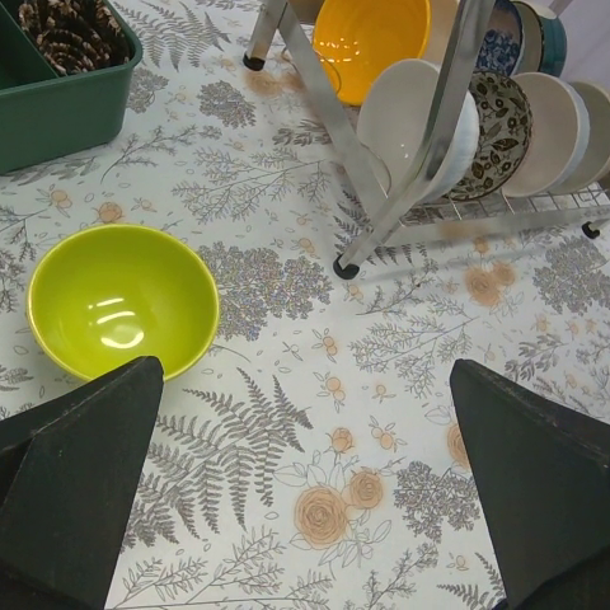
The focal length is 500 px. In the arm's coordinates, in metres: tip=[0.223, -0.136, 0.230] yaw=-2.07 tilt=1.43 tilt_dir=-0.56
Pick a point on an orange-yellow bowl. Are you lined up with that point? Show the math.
Orange-yellow bowl: at (361, 37)
Going straight down, the gripper lands at: (179, 494)
Offset right in the image ≈ 0.098 m
Offset up in the image ≈ 0.415 m
Image right, in the arm's axes = (cos(yaw), sin(yaw)) = (cos(-2.07), sin(-2.07)) = (-0.479, -0.878)
Image up, in the arm's axes = (-sin(yaw), cos(yaw)) = (0.878, -0.479)
Move = offset right * image right + offset up * image up = 0.098 * (-0.479, -0.878) + 0.415 * (0.878, -0.479) = (0.317, -0.285) m
New position = tip + move = (0.223, -0.136) + (0.317, -0.285) = (0.540, -0.421) m
Length of the move = sqrt(0.317^2 + (-0.285)^2) = 0.426 m
Lined up (within 0.02 m)? 0.426 >= 0.02, so no
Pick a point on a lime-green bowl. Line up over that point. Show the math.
Lime-green bowl: at (121, 292)
Going straight down, the gripper lands at: (179, 494)
Offset right in the image ≈ -0.061 m
Offset up in the image ≈ 0.123 m
Image right, in the arm's axes = (cos(yaw), sin(yaw)) = (cos(-2.07), sin(-2.07)) = (-0.479, -0.878)
Image up, in the arm's axes = (-sin(yaw), cos(yaw)) = (0.878, -0.479)
Move = offset right * image right + offset up * image up = -0.061 * (-0.479, -0.878) + 0.123 * (0.878, -0.479) = (0.137, -0.005) m
New position = tip + move = (0.223, -0.136) + (0.137, -0.005) = (0.360, -0.141) m
Length of the move = sqrt(0.137^2 + (-0.005)^2) = 0.137 m
Lined up already (within 0.02 m)? 0.137 >= 0.02, so no
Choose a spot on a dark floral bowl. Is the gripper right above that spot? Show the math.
Dark floral bowl: at (505, 117)
Going straight down, the gripper lands at: (179, 494)
Offset right in the image ≈ 0.206 m
Offset up in the image ≈ 0.297 m
Image right, in the arm's axes = (cos(yaw), sin(yaw)) = (cos(-2.07), sin(-2.07)) = (-0.479, -0.878)
Image up, in the arm's axes = (-sin(yaw), cos(yaw)) = (0.878, -0.479)
Move = offset right * image right + offset up * image up = 0.206 * (-0.479, -0.878) + 0.297 * (0.878, -0.479) = (0.162, -0.323) m
New position = tip + move = (0.223, -0.136) + (0.162, -0.323) = (0.385, -0.459) m
Length of the move = sqrt(0.162^2 + (-0.323)^2) = 0.361 m
Lined up (within 0.02 m)? 0.361 >= 0.02, so no
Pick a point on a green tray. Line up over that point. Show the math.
Green tray: at (13, 115)
Going straight down, the gripper lands at: (179, 494)
Offset right in the image ≈ -0.151 m
Offset up in the image ≈ 0.212 m
Image right, in the arm's axes = (cos(yaw), sin(yaw)) = (cos(-2.07), sin(-2.07)) = (-0.479, -0.878)
Image up, in the arm's axes = (-sin(yaw), cos(yaw)) = (0.878, -0.479)
Move = offset right * image right + offset up * image up = -0.151 * (-0.479, -0.878) + 0.212 * (0.878, -0.479) = (0.258, 0.031) m
New position = tip + move = (0.223, -0.136) + (0.258, 0.031) = (0.481, -0.105) m
Length of the move = sqrt(0.258^2 + 0.031^2) = 0.260 m
Lined up already (within 0.02 m)? 0.260 >= 0.02, so no
